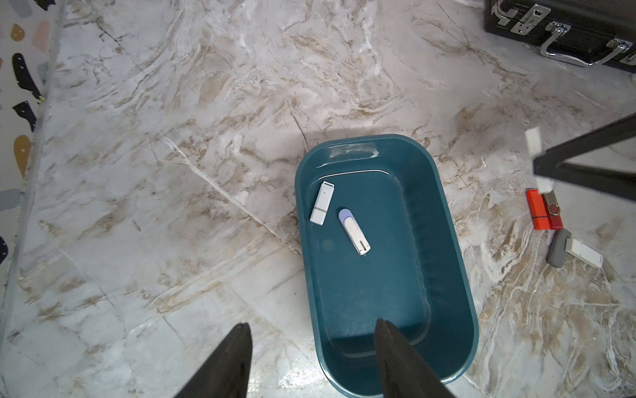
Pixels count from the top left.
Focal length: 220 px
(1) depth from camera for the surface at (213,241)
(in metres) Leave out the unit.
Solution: 0.280
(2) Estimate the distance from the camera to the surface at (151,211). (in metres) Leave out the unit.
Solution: 0.282
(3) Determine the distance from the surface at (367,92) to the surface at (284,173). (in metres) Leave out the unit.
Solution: 0.179
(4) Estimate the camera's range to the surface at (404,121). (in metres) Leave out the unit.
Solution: 0.340
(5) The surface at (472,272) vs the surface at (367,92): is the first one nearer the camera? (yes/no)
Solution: yes
